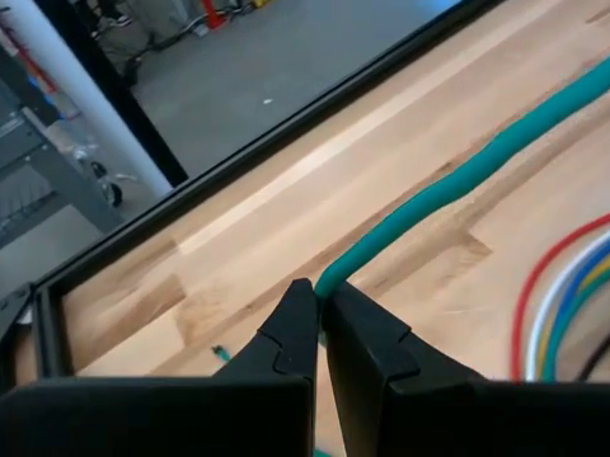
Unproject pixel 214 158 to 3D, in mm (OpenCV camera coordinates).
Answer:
(-420, -323, 1862)

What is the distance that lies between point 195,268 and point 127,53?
121.60 inches

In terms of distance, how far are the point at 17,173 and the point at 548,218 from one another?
1.30 m

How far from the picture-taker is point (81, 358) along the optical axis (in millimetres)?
343

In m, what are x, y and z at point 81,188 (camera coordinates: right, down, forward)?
(-0.648, -0.116, 1.144)

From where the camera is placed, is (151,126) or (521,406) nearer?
(521,406)

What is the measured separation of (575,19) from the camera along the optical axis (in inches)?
17.14

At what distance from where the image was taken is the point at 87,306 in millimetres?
379

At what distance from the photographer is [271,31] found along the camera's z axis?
8.455 ft

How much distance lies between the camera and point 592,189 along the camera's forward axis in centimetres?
31.0

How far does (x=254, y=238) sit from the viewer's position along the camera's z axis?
375mm

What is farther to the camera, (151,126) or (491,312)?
(151,126)

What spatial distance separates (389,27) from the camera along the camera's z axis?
2173mm

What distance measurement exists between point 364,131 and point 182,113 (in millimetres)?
2039

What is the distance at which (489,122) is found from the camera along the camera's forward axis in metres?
0.38

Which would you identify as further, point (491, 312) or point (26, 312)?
point (26, 312)

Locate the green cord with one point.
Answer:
(474, 165)

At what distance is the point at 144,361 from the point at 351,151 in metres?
0.27
